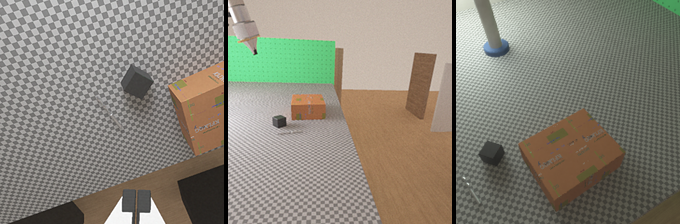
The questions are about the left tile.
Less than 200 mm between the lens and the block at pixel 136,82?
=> no
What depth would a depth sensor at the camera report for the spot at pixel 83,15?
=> 311 mm
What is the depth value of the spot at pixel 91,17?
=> 313 mm
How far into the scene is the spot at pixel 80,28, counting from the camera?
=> 320 mm
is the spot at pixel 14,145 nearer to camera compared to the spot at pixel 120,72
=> no
